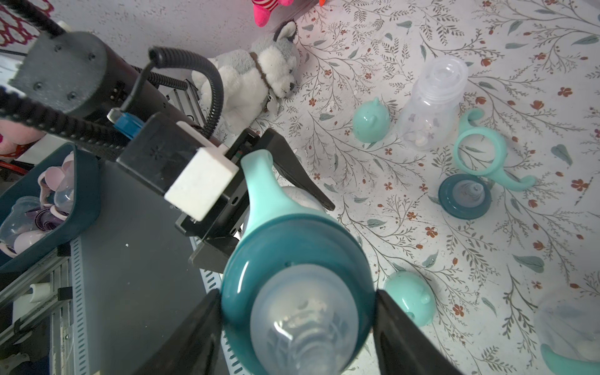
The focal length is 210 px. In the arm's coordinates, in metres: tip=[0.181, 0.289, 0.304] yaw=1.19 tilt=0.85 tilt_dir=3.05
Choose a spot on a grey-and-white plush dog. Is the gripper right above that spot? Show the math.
Grey-and-white plush dog: pixel (259, 74)
Spot straight below the gripper: (298, 303)
Gap right in the image ≈ -0.151 m
Gap up in the image ≈ 0.361 m
Image right, in the arm's axes = (cos(yaw), sin(yaw)) = (cos(1.19), sin(1.19)) = (0.372, 0.928)
Image up, in the arm's axes = (-sin(yaw), cos(yaw)) = (-0.928, 0.372)
Move = gap right · image right + gap up · image up = -0.151 · (0.372, 0.928) + 0.361 · (-0.928, 0.372) = (-0.391, -0.006) m
New position = tip + move = (0.181, 0.289) + (-0.391, -0.006) = (-0.210, 0.283) m
Distance to move = √((-0.391)² + (-0.006)²) = 0.391 m
Lined up (within 0.02 m)? 0.391 ≥ 0.02, so no
